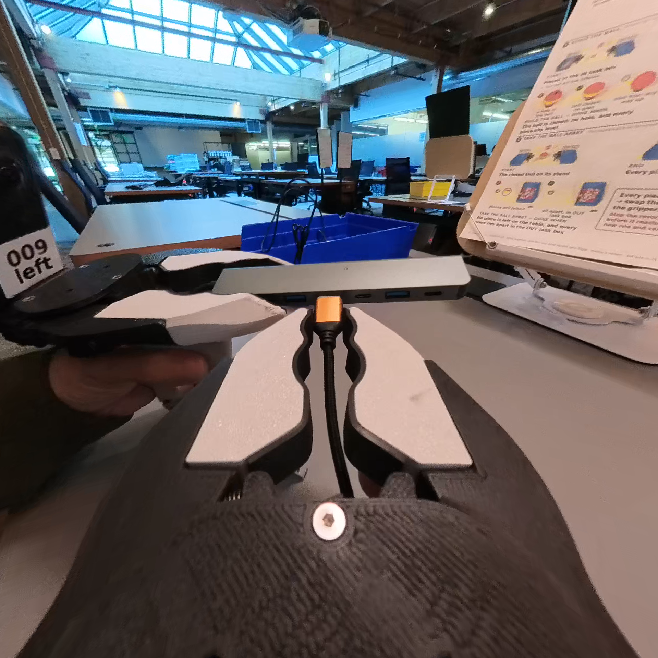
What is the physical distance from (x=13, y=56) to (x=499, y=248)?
5.464 m

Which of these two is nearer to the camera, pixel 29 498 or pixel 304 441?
pixel 304 441

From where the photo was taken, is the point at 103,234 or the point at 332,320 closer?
the point at 332,320

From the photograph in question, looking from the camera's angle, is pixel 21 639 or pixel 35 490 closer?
pixel 21 639

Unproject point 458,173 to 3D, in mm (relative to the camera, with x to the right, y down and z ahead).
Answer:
(821, -989, 1757)

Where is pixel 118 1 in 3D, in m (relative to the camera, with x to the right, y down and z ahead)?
(-3.340, -5.186, 4.372)

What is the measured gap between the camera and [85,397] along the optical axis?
0.537 ft

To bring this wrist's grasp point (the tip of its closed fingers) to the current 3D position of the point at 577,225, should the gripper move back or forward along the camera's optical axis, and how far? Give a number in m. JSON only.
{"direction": "forward", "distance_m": 0.177}

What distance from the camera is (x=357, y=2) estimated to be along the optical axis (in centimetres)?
449.8

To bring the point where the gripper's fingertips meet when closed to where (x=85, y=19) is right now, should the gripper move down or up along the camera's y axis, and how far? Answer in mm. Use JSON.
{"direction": "up", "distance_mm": 5060}

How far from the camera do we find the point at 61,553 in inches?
6.45

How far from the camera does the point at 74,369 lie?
156 millimetres

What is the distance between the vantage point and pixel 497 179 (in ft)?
1.296

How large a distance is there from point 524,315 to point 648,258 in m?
0.151

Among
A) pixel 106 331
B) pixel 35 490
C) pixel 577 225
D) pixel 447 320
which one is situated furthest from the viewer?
pixel 447 320

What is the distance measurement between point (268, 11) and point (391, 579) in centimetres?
626.0

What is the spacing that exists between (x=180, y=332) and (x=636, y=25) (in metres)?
0.585

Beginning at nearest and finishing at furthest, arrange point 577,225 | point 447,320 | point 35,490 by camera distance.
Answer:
1. point 35,490
2. point 577,225
3. point 447,320

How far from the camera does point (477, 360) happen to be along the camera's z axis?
329 mm

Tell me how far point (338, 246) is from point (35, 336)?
364 mm

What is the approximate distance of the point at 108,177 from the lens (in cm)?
468.9

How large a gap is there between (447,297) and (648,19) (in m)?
0.482

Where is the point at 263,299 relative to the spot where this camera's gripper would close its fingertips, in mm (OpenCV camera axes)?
(-36, -8, 5)

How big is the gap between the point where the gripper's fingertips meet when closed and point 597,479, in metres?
0.236

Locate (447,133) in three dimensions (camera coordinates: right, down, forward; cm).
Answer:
(72.9, -119.8, 169.4)

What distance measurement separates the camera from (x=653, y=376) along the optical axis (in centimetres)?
30.1

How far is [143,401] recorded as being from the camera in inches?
7.59
